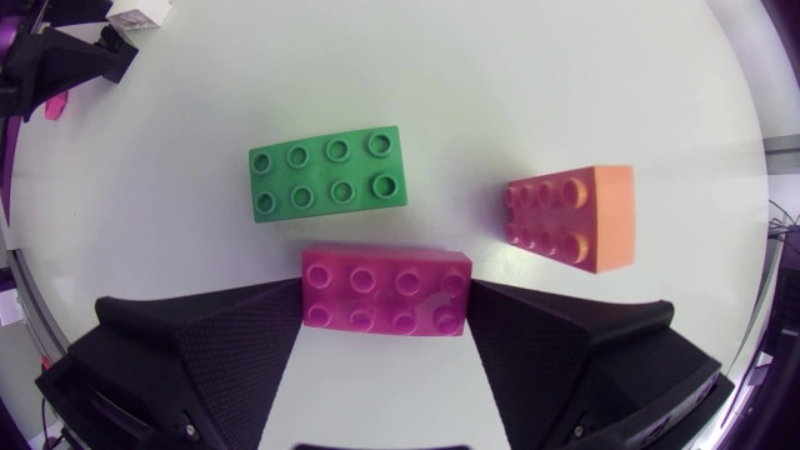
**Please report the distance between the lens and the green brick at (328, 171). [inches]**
4.2 in

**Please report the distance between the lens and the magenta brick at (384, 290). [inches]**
4.1 in

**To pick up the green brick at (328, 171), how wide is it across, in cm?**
3.1 cm

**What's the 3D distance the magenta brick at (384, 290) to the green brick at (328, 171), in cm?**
5.0 cm

